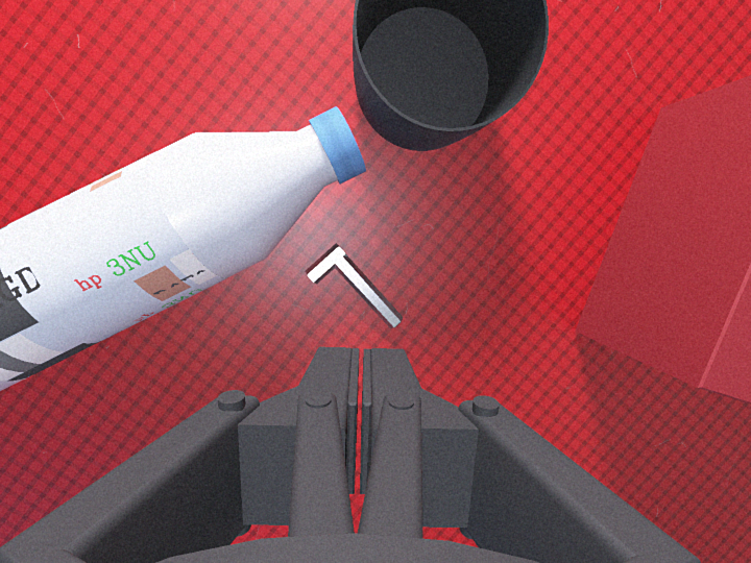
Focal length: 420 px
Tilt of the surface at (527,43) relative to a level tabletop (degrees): 89
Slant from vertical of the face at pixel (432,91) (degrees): 90
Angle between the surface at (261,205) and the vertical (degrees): 55
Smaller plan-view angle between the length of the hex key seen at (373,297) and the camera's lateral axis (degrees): 48
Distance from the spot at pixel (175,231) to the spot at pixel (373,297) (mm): 100
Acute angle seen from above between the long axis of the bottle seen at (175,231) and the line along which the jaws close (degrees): 28
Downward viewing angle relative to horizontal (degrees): 81
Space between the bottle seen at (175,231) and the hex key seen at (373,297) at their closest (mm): 23
